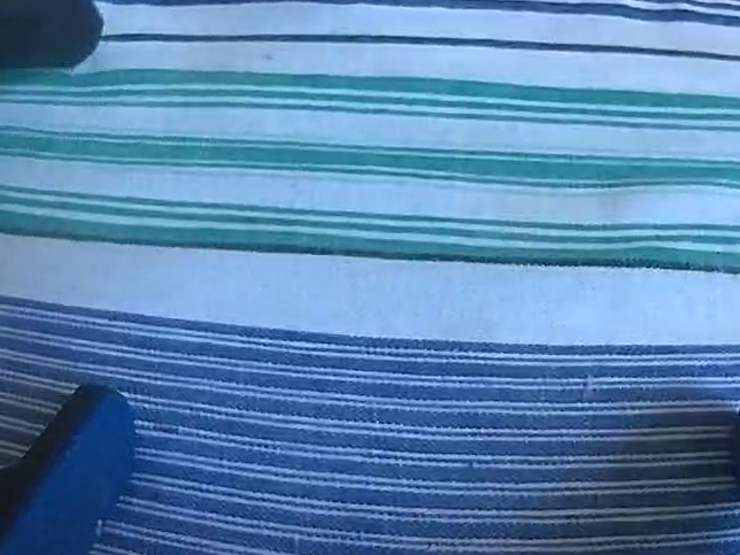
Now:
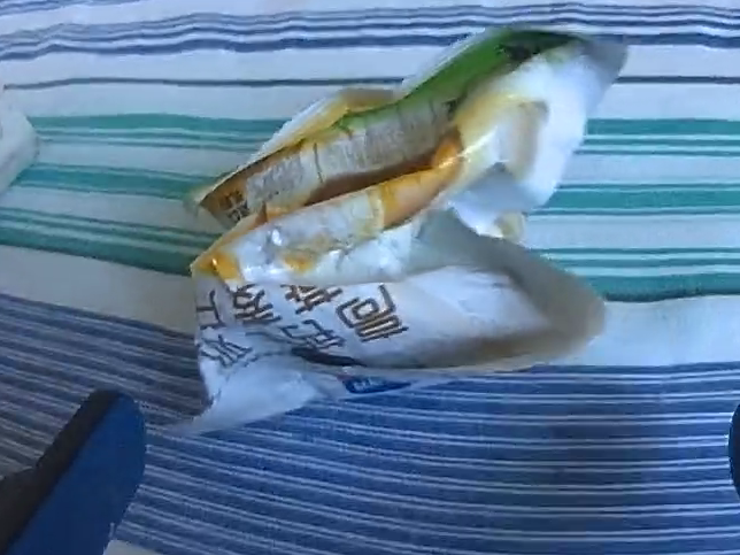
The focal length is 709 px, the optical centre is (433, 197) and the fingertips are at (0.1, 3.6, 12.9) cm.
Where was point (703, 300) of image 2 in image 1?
[634, 274]
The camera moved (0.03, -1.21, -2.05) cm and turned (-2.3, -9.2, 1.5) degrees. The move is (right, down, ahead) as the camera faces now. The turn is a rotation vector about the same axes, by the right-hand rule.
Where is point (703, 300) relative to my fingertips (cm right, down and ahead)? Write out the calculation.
Same point in image 1: (634, 274)
Lens distortion: too large to triangulate
Depth ≈ 13.7 cm
Right of the camera ≈ 5.6 cm
Down from the camera ≈ 2.1 cm
Offset = (right, down, depth) - fingertips = (5.6, 2.1, 13.7) - (0.1, 3.6, 12.9) = (5.5, -1.5, 0.8) cm
Would closing now pinch that exact spot? no
